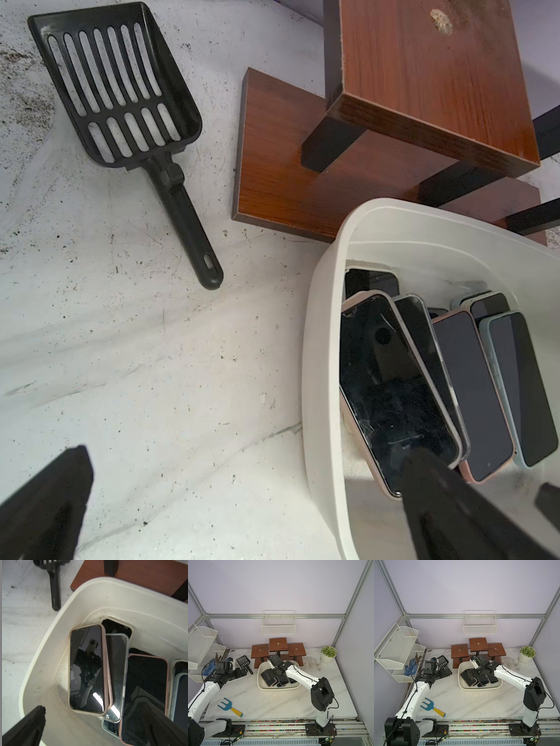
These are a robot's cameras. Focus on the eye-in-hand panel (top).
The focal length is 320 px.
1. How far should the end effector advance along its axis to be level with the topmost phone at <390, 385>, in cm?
16.7
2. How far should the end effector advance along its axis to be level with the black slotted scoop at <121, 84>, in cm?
25.8
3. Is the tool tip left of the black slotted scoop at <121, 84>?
no
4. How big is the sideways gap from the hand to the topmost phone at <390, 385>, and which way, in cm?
13.0 to the right
